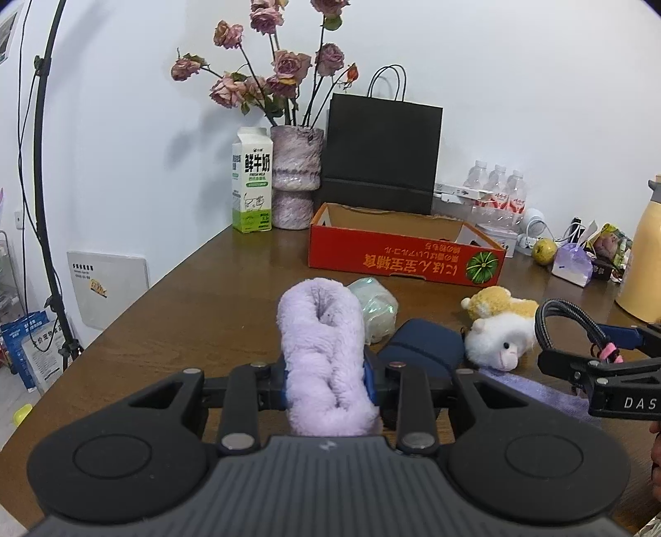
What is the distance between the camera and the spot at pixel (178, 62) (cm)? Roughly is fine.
49 cm.

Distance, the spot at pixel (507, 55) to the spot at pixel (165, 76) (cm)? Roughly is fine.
100 cm.

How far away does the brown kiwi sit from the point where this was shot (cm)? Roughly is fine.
Not visible.

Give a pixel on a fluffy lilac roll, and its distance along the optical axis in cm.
(324, 351), 12 cm

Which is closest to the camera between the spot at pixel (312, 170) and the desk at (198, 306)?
The desk at (198, 306).

